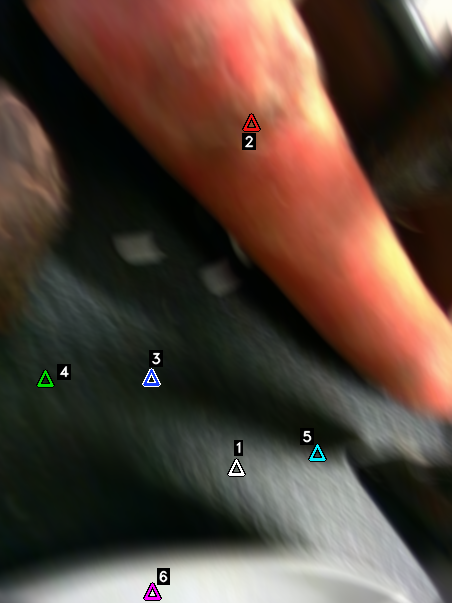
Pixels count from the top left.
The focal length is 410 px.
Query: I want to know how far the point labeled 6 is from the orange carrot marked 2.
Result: Straight line: 8.0cm.
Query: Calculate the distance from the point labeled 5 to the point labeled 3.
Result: Just about 4.5cm.
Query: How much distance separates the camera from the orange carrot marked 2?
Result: 5.7cm.
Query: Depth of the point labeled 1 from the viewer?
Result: 8.3cm from the camera.
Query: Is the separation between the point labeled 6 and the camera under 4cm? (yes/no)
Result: no
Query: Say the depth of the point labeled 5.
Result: 9.3cm.
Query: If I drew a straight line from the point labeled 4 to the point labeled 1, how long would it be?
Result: ~4.2cm
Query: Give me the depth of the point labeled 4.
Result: About 6.7cm from the camera.
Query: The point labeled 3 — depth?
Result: 7.5cm, roughly.
